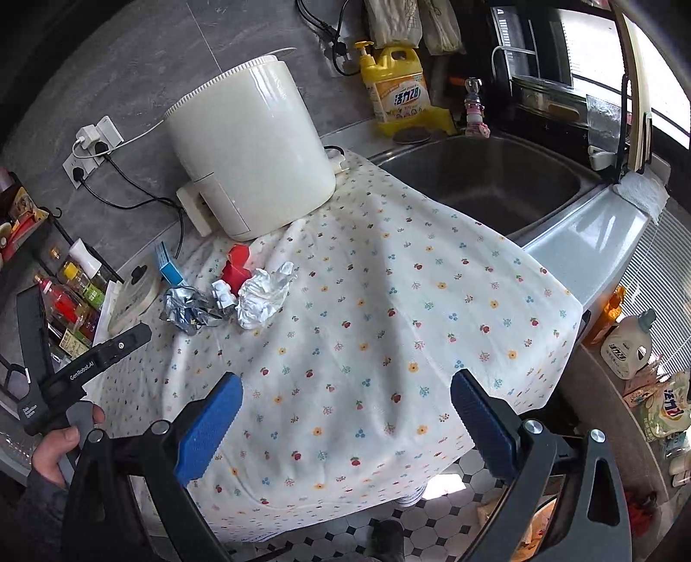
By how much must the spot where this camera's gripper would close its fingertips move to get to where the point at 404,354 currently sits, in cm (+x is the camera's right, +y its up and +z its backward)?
(4.4, -0.8, -6.7)

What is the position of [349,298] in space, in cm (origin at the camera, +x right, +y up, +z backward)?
(0.4, -0.3, -26.2)

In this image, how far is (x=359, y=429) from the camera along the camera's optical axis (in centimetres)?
17.6

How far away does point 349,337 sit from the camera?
23.4cm

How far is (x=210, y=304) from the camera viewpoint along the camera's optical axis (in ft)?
1.022

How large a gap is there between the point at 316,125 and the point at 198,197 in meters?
0.312

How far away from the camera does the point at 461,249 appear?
0.793ft

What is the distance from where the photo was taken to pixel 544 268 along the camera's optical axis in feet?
0.645

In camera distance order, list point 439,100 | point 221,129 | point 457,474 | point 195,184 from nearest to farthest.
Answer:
point 221,129, point 195,184, point 439,100, point 457,474

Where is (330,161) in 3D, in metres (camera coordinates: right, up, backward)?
(-0.026, 0.235, -0.422)

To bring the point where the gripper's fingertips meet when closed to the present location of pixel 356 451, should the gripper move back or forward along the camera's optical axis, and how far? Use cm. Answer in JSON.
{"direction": "forward", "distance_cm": 3.8}

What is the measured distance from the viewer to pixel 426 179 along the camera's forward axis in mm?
512

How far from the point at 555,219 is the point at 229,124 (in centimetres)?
41.7

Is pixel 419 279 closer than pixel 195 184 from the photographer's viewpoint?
Yes

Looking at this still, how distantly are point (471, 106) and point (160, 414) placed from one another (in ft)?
2.116

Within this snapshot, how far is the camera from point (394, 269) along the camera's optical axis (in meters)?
0.247

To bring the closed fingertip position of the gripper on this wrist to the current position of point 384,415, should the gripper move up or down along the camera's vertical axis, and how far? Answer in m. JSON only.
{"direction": "down", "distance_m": 0.049}

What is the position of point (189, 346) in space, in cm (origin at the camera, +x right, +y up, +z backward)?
(-20.2, -6.5, -29.8)

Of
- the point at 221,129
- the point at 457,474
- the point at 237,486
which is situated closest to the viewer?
the point at 237,486

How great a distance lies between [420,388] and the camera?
0.178 meters

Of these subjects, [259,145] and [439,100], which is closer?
[259,145]

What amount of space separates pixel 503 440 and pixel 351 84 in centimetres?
65.4

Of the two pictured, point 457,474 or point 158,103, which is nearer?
point 158,103

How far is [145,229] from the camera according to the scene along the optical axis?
502 millimetres

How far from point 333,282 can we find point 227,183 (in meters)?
0.206

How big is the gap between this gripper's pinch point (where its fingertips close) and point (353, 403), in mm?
77

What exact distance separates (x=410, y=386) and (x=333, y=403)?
0.062m
